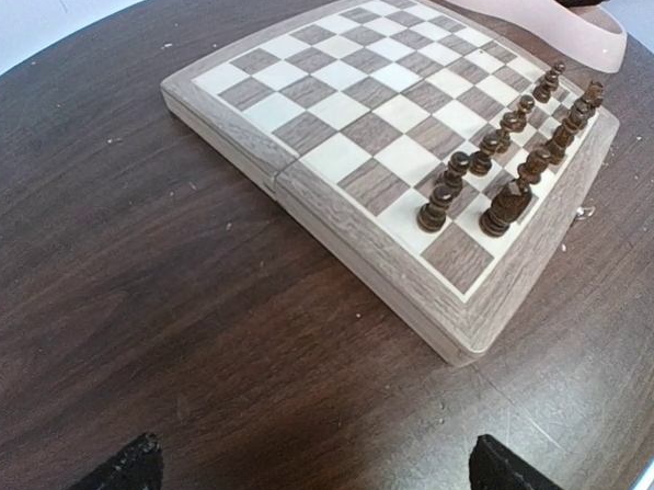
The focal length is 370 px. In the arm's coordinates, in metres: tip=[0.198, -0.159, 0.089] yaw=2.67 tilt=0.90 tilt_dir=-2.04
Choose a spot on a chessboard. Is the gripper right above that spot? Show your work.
Chessboard: at (343, 105)
Spot straight below the gripper: (317, 454)
Error right in the image ≈ 0.016 m
Error up in the image ≈ 0.204 m
Image right, in the arm's axes = (cos(yaw), sin(yaw)) = (cos(2.67), sin(2.67)) = (-0.891, 0.454)
Image up, in the arm's axes = (-sin(yaw), cos(yaw)) = (-0.454, -0.891)
Move = error right × image right + error up × image up = 0.016 × (-0.891, 0.454) + 0.204 × (-0.454, -0.891) = (-0.107, -0.174) m
Target = tip + move = (0.198, -0.159) + (-0.107, -0.174) = (0.091, -0.333) m
Distance to move = √((-0.107)² + (-0.174)²) = 0.204 m
Lined up (within 0.02 m)? 0.204 ≥ 0.02, so no
